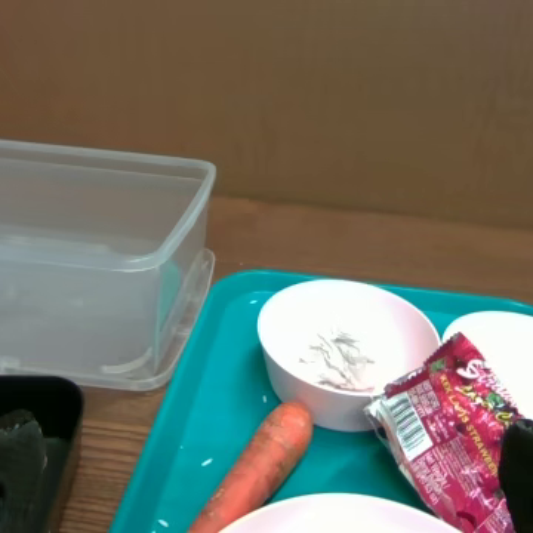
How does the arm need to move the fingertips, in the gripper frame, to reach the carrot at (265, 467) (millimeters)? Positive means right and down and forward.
-4, 131, 108
